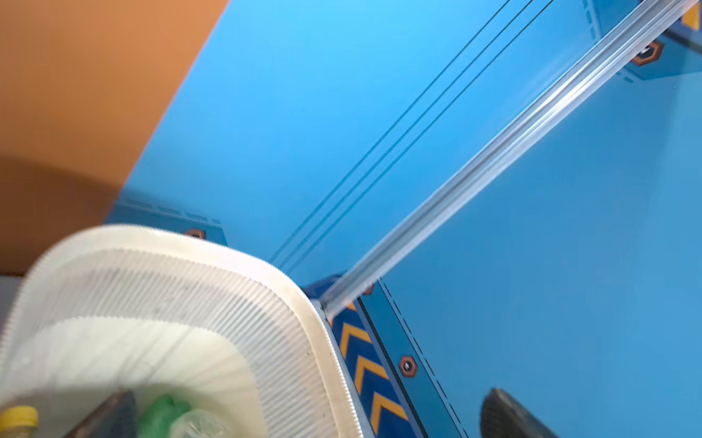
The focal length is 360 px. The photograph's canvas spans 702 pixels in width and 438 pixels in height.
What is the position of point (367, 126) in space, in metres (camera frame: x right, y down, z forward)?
(0.022, -0.136, 0.561)

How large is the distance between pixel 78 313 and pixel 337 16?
383 millimetres

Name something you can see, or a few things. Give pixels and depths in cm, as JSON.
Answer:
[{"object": "yellow cap", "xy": [15, 419], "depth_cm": 28.0}, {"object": "bin", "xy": [310, 314], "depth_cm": 35.2}]

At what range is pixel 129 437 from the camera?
87 mm

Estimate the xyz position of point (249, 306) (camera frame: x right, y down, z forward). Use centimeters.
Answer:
(-10.6, 8.4, 36.2)

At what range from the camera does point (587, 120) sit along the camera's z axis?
692 mm

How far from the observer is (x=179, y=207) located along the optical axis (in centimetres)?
50.6

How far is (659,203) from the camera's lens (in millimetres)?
614

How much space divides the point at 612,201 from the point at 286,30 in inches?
23.22

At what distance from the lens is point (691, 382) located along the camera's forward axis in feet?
1.833

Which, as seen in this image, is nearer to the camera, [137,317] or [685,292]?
[137,317]

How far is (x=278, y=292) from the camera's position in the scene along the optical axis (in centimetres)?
35.6

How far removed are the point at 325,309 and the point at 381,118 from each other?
54.7 cm

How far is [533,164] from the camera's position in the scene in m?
0.733

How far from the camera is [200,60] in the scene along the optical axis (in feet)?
1.211

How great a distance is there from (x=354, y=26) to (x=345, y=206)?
1.090ft

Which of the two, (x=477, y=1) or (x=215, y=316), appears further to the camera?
(x=477, y=1)

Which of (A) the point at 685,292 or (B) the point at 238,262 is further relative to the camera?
(A) the point at 685,292
